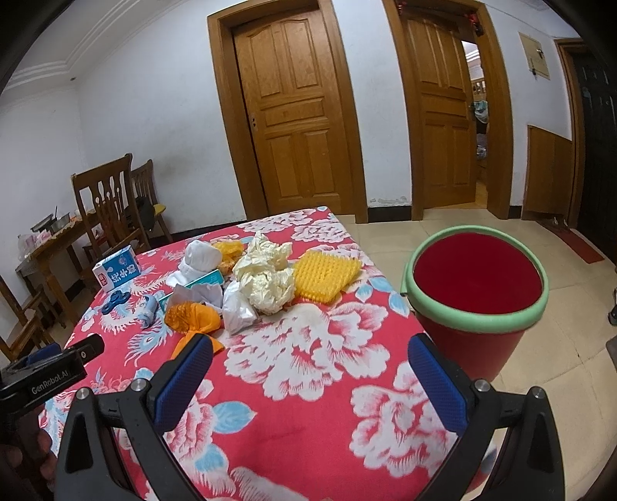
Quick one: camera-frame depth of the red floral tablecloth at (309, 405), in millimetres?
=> 161 millimetres.
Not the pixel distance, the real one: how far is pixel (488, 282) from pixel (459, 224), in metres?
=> 1.51 metres.
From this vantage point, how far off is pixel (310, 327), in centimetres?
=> 23 centimetres.
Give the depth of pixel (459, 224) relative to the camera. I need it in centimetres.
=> 159 centimetres.
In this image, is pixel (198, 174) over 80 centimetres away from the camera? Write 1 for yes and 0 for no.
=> 1
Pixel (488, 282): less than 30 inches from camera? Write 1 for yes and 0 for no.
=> 1
